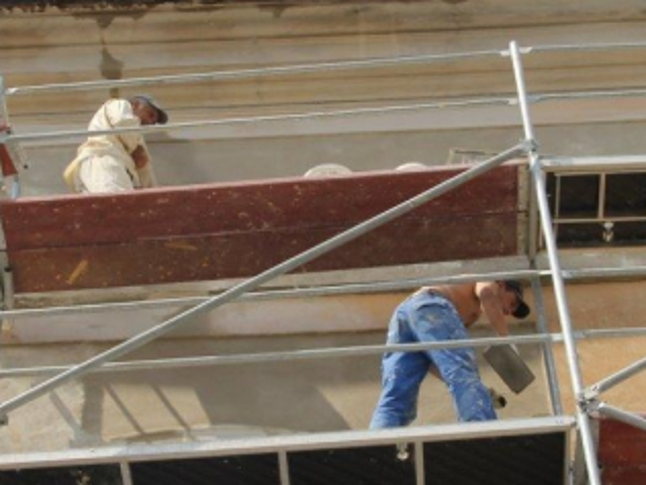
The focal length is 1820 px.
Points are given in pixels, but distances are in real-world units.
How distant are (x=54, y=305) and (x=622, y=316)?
111 inches

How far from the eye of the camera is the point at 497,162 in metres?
7.58

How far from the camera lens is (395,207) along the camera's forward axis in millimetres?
7675

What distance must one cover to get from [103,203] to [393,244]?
1.36m

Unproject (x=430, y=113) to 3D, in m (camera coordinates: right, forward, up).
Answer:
(0.63, 10.71, 0.76)

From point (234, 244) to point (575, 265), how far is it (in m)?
1.96

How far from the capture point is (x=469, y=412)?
7.51 meters

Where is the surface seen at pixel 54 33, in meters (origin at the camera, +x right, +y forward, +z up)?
(-1.67, 11.28, 1.29)

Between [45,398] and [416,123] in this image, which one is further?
[416,123]

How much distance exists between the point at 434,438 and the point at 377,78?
4.51 m

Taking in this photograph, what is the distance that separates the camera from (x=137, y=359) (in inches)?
355

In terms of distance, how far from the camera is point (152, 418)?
872 centimetres

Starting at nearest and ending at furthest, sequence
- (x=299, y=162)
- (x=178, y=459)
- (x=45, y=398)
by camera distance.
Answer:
(x=178, y=459) → (x=45, y=398) → (x=299, y=162)

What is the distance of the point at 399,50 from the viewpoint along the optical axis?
1116 cm

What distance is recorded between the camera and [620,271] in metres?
8.74

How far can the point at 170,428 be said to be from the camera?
8.65m

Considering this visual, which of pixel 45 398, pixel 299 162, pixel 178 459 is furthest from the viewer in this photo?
pixel 299 162

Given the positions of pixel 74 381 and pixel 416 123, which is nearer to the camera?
pixel 74 381

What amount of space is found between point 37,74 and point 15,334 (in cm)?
257

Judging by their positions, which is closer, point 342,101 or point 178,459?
point 178,459

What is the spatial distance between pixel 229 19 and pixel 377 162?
154 centimetres

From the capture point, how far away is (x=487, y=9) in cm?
1124

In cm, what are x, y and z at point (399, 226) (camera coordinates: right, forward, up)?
(35, 837, 8)
